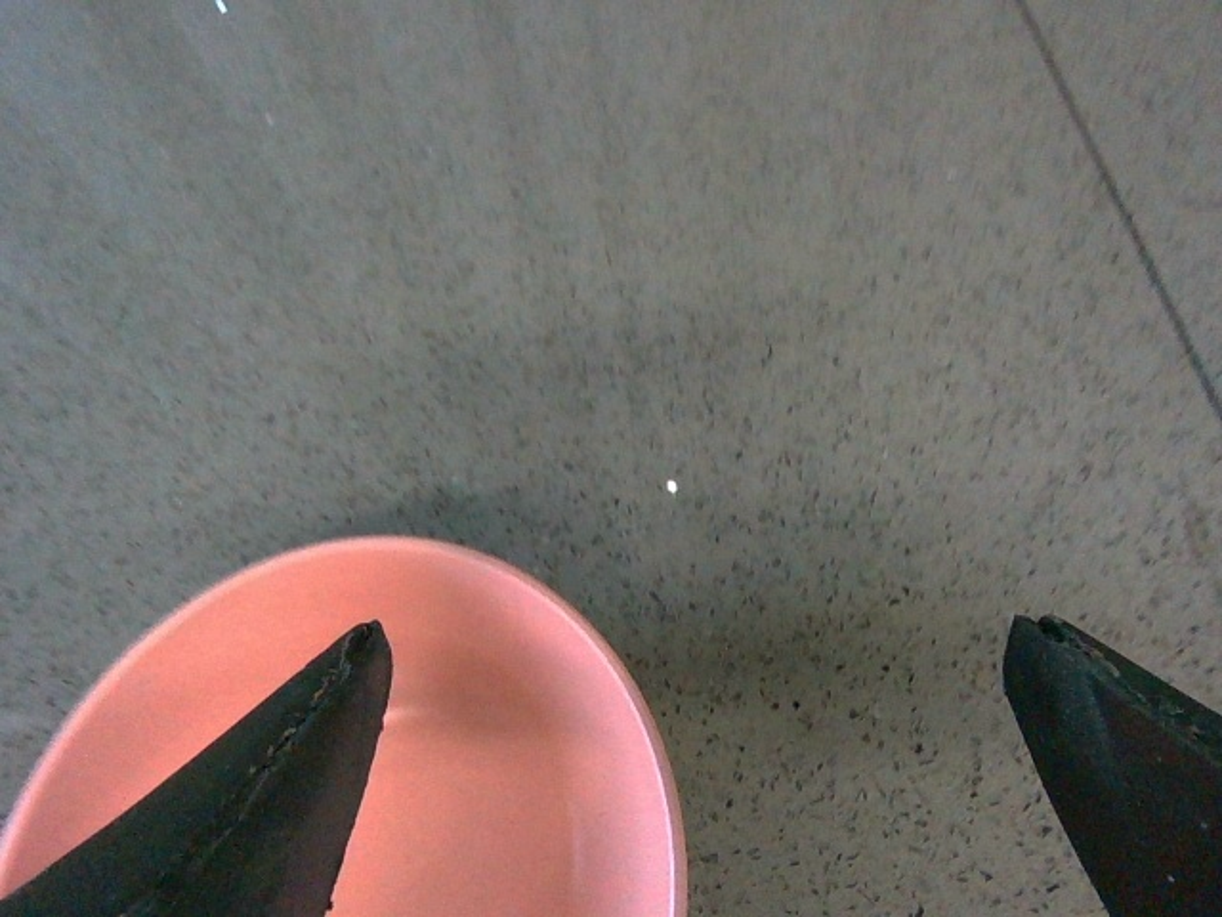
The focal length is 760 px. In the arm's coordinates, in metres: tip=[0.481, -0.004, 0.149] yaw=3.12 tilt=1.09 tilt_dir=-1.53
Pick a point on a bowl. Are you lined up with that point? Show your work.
Bowl: pixel (518, 767)
Spot straight below the gripper: (690, 788)
Offset right in the image ~ -0.044 m
Offset up in the image ~ 0.005 m
Image right, in the arm's axes = (cos(yaw), sin(yaw)) = (cos(3.12), sin(3.12)) = (-1.000, 0.022)
Image up, in the arm's axes = (-sin(yaw), cos(yaw)) = (-0.022, -1.000)
Move = offset right * image right + offset up * image up = -0.044 * (-1.000, 0.022) + 0.005 * (-0.022, -1.000) = (0.044, -0.006) m
Target = tip + move = (0.481, -0.004) + (0.044, -0.006) = (0.525, -0.010) m
Length of the move = sqrt(0.044**2 + (-0.006)**2) = 0.044 m
Lined up (within 0.02 m)? 0.044 >= 0.02, so no
